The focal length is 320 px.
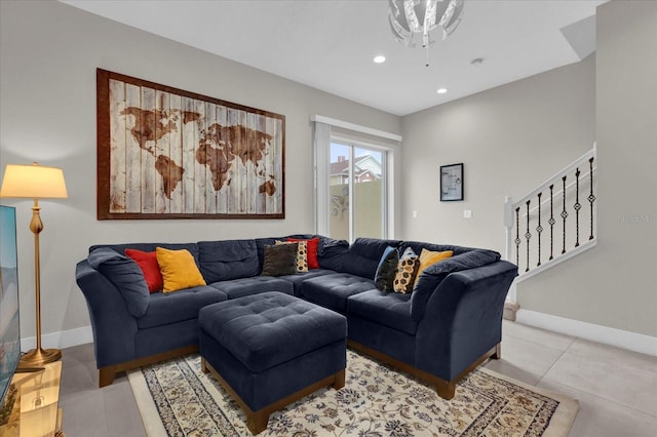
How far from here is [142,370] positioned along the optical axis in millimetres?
2275

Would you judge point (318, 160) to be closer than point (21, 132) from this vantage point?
No

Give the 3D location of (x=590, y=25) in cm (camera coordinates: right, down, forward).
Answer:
(249, -184, 301)

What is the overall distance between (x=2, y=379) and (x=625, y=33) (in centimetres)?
450

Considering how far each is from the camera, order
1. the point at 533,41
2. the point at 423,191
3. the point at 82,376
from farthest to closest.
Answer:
the point at 423,191 → the point at 533,41 → the point at 82,376

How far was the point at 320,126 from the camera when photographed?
14.6ft

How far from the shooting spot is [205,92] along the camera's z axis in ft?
11.3

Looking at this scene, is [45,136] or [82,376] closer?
[82,376]

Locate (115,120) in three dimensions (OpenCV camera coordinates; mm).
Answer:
(-1940, -893, 2885)

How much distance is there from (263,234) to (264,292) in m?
1.33

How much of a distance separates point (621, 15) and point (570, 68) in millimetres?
1103

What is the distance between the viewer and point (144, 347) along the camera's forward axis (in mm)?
2246

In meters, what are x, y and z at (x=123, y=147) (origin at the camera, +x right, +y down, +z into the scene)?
(-1.90, -0.66, 2.93)

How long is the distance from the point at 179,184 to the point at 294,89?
1988 millimetres

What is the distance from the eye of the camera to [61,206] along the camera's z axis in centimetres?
266

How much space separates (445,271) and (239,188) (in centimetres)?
255

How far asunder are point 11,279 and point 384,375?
6.83 feet

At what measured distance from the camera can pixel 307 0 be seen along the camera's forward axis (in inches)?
103

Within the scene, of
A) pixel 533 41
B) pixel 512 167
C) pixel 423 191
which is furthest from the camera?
pixel 423 191

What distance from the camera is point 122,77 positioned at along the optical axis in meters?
2.91

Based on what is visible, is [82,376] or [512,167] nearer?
[82,376]

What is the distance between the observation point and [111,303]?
2100 millimetres

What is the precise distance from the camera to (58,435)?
1.05 meters
